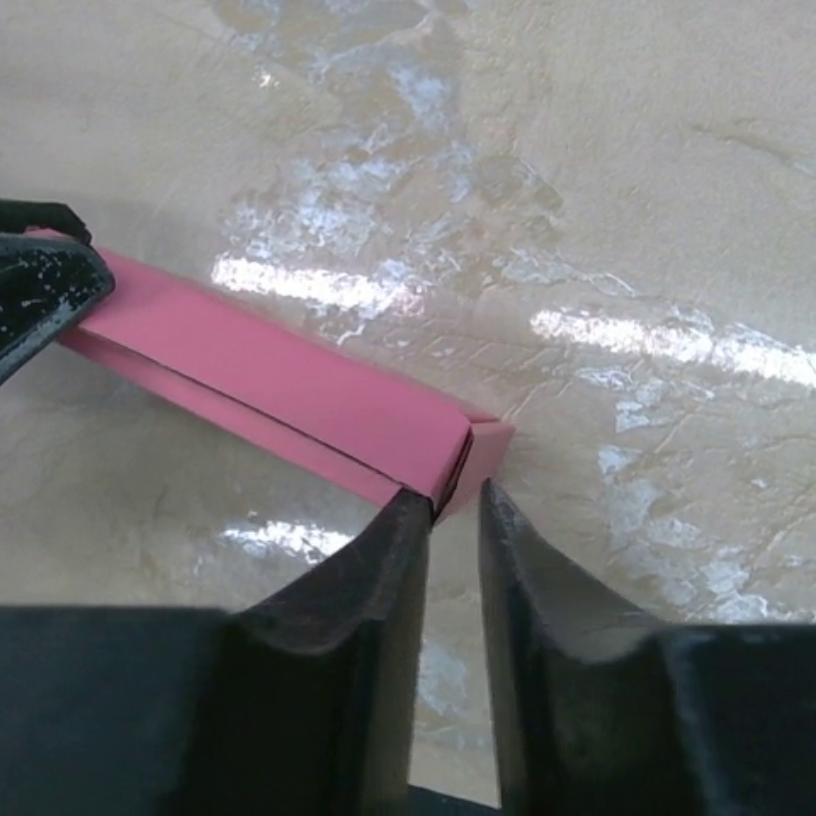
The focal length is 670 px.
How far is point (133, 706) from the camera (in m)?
0.034
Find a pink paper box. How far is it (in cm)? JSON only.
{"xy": [374, 432], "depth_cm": 14.4}
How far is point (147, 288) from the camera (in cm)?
16.3
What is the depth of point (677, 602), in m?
0.216
